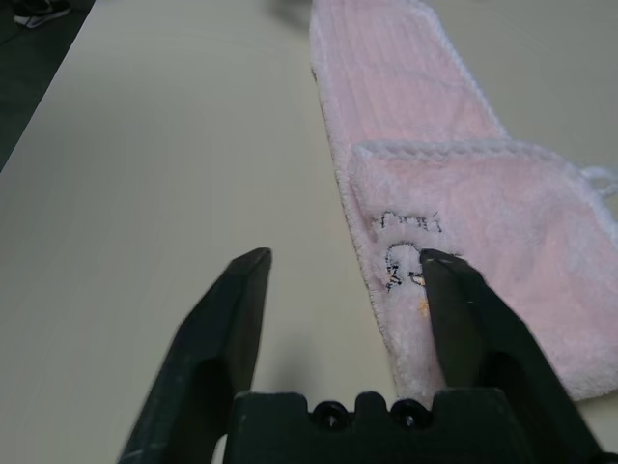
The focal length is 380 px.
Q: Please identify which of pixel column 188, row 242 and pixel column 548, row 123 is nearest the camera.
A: pixel column 188, row 242
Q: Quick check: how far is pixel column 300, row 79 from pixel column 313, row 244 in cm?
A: 15.4cm
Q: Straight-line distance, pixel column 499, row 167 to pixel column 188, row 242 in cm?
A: 16.6cm
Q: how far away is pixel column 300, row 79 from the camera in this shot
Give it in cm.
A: 28.6cm
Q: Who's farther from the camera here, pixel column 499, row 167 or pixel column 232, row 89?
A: pixel column 232, row 89
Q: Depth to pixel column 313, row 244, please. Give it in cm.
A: 19.2cm
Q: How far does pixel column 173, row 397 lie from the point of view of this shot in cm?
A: 6.8cm
